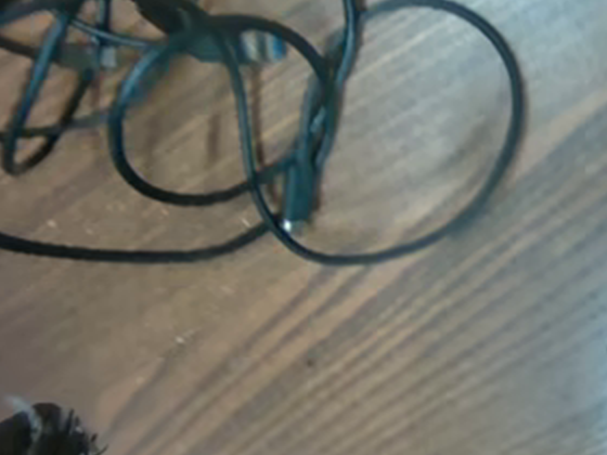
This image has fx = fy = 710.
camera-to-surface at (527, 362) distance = 11.2 inches
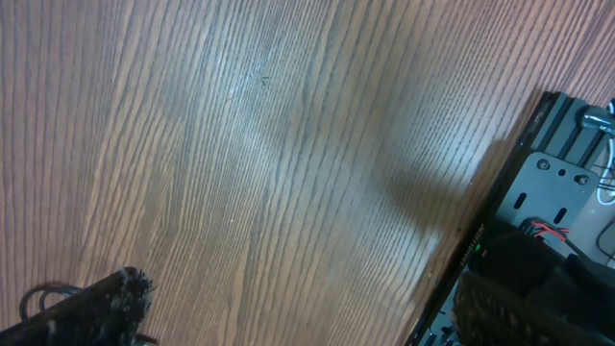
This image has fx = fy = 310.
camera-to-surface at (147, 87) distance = 11.1 inches
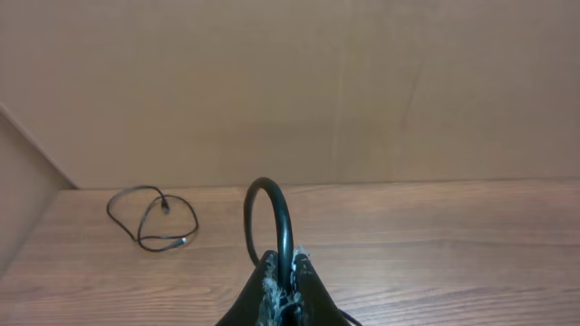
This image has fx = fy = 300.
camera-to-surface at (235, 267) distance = 24.3 inches
